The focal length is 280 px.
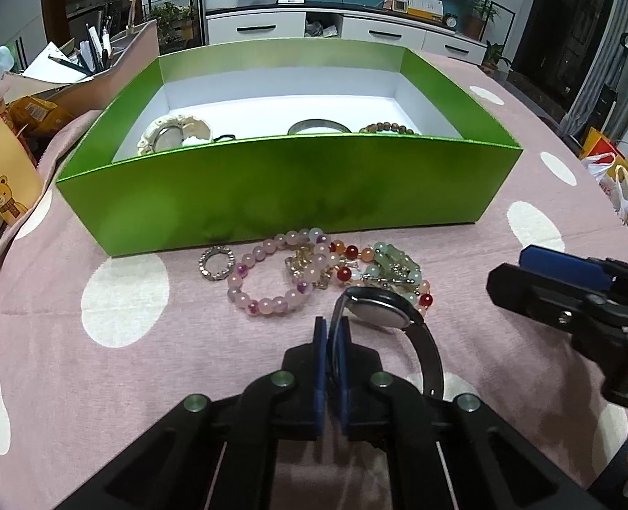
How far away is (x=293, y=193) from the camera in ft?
0.460

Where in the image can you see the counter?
(124, 374)

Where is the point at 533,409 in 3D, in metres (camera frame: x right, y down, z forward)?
(0.133, 0.096, 0.112)

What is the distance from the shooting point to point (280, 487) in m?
0.096

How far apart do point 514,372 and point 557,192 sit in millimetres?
246

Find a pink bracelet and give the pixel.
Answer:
[267, 278]

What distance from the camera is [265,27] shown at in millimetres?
1251

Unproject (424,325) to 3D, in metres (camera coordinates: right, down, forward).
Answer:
(0.049, 0.032, 0.116)

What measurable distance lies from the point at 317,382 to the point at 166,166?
109mm

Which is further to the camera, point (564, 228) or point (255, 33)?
point (255, 33)

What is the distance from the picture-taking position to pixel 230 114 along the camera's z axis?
25.3cm

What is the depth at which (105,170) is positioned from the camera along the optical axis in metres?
0.102

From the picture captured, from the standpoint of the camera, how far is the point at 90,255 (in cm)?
15.8

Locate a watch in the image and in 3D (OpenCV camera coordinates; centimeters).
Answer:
[382, 311], at (2.9, 2.4, 11.5)

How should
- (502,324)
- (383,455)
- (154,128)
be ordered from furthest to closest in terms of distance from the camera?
1. (154,128)
2. (502,324)
3. (383,455)

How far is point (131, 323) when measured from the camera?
136 millimetres

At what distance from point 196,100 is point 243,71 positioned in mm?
63

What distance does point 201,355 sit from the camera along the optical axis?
131 mm

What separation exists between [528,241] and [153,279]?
282 mm

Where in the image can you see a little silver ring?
(217, 262)

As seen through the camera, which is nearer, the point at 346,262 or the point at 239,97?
the point at 346,262

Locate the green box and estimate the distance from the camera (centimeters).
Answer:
[283, 191], 13.8 centimeters
